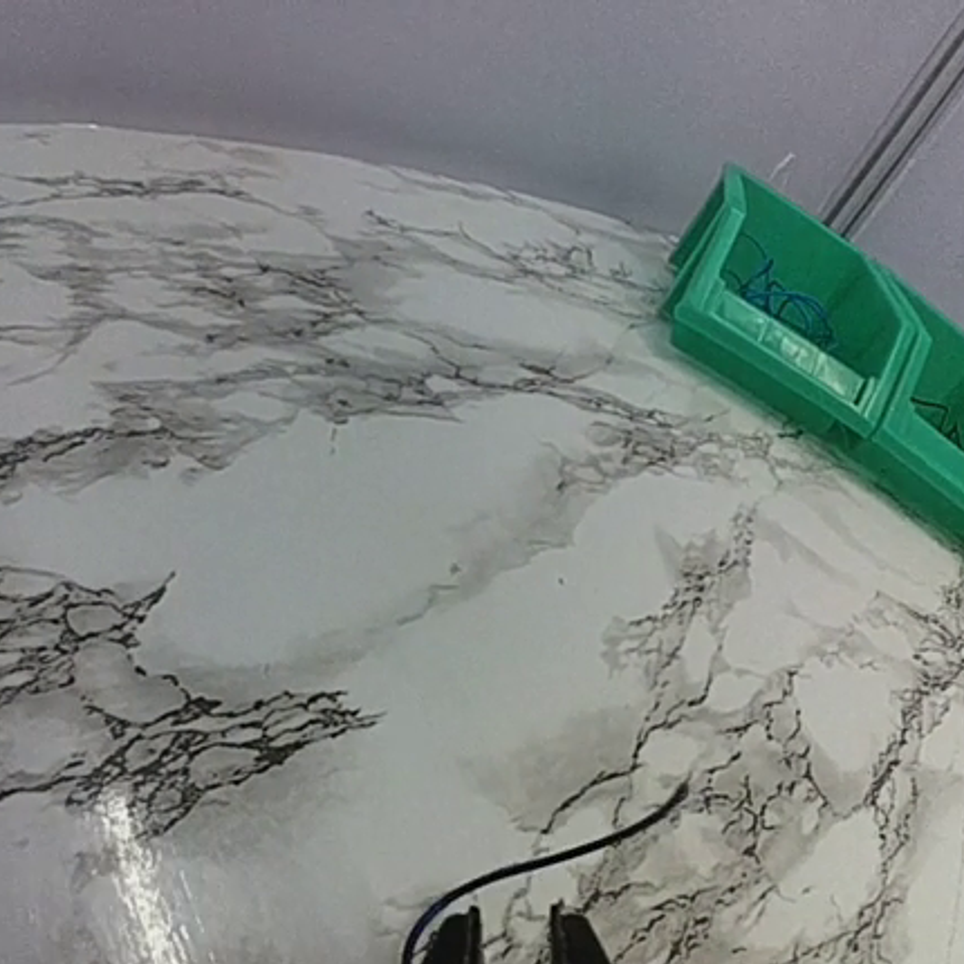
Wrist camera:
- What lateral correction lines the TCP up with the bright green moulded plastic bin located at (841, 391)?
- 16.6 cm right
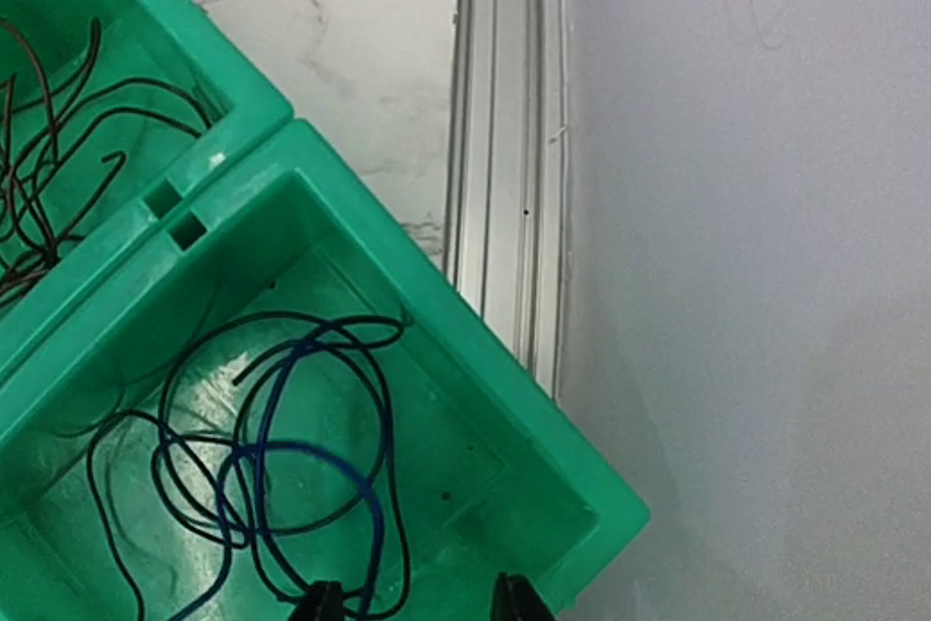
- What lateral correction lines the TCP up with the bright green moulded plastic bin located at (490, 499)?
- 2.4 cm right
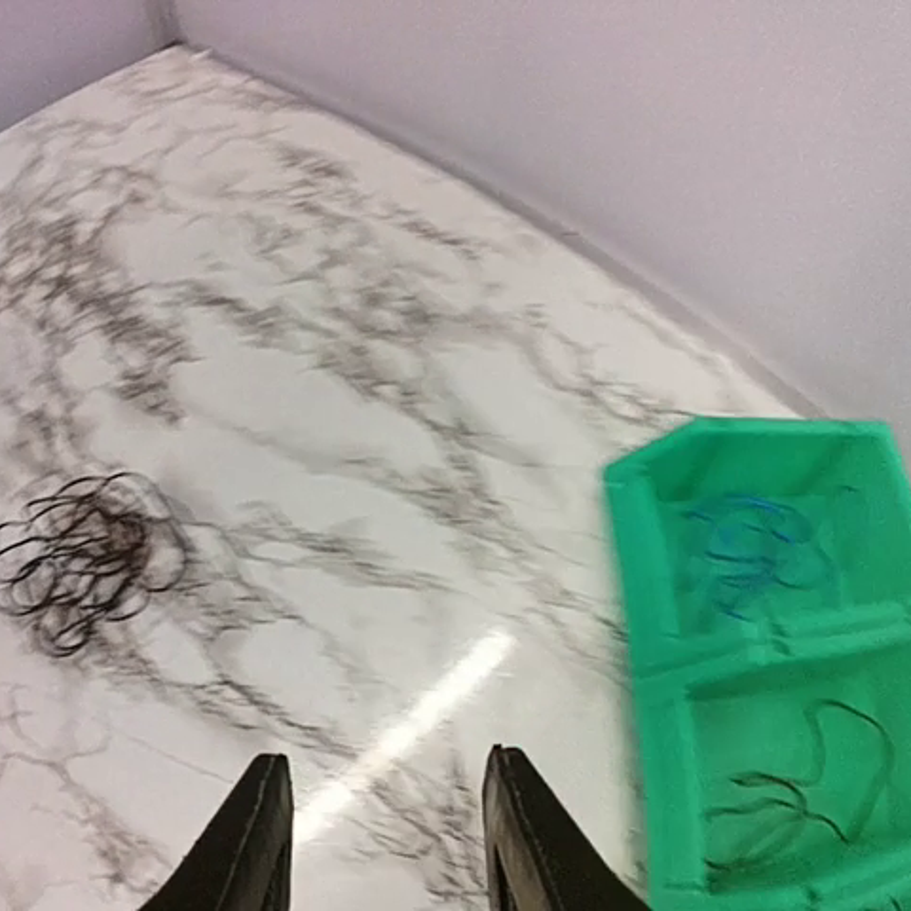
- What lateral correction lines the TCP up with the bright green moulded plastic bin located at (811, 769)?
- 23.6 cm right
